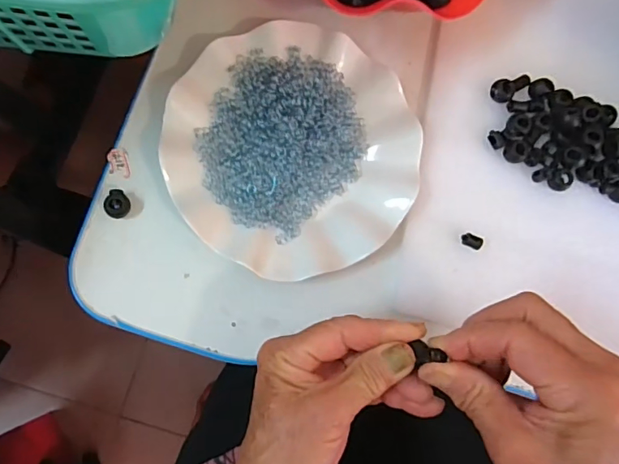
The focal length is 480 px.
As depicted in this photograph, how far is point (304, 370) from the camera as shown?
27.0cm

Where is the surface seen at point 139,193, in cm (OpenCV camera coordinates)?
(-12.4, -2.8, 34.6)

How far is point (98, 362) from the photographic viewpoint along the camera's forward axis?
91.5cm

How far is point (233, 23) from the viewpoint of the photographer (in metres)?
0.39

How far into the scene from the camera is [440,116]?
38.8 cm

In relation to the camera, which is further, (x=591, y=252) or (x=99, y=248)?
(x=591, y=252)

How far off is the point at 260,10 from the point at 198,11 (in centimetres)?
4.9

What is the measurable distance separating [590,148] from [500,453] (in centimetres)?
25.8

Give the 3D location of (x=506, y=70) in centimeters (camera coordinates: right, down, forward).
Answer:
(15.6, -12.8, 39.7)

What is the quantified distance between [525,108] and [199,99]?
9.94 inches

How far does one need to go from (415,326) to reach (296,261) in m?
0.10

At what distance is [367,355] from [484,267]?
0.14 m

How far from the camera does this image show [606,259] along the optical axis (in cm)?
38.5

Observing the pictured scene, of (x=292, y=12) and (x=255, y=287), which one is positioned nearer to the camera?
(x=255, y=287)

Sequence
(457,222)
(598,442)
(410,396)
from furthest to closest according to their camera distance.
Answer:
(457,222) > (410,396) > (598,442)

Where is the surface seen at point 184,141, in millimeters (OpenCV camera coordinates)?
(-89, -64, 340)

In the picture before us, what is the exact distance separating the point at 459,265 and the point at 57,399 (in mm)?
846

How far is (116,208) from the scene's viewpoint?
1.092ft

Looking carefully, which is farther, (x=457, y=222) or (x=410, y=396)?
(x=457, y=222)

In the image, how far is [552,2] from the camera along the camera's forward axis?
426mm

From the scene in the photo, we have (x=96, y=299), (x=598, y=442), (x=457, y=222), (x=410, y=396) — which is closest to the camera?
(x=598, y=442)

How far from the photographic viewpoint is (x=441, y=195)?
37.6 cm

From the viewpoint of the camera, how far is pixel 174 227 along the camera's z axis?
0.34 meters
